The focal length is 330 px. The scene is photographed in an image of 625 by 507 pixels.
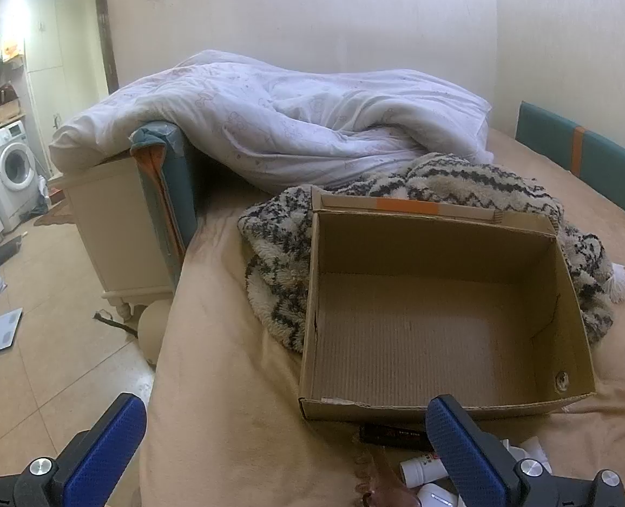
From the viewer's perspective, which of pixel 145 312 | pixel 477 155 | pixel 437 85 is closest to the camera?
pixel 477 155

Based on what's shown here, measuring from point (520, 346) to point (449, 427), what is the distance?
34.0 cm

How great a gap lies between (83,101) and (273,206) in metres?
3.59

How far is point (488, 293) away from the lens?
15.32 inches

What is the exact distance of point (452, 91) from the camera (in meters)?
1.17

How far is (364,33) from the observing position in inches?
57.91

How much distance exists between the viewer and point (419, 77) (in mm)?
1269

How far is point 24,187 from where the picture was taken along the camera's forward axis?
1.89 meters

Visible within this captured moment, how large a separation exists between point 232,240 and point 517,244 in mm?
447

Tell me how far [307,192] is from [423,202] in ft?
0.68

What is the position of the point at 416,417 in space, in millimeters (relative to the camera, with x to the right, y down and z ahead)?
(91, 135, 248)

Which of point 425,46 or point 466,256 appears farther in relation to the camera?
point 425,46

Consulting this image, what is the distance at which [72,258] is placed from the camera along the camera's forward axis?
1430 mm

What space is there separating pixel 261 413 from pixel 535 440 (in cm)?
29.2

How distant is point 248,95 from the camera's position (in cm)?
81.1

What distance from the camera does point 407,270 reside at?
395 millimetres

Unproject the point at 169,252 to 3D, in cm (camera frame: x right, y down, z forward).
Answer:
(-28.3, -0.8, 62.0)

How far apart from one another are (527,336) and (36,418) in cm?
124.2

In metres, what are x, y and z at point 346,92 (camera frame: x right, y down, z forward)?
(0.096, -0.431, 0.816)

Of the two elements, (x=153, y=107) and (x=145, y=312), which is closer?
(x=153, y=107)

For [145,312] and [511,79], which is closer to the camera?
[145,312]

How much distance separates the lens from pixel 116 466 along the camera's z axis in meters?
0.07

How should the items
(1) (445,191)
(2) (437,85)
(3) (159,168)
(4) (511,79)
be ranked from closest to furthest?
(3) (159,168)
(1) (445,191)
(2) (437,85)
(4) (511,79)
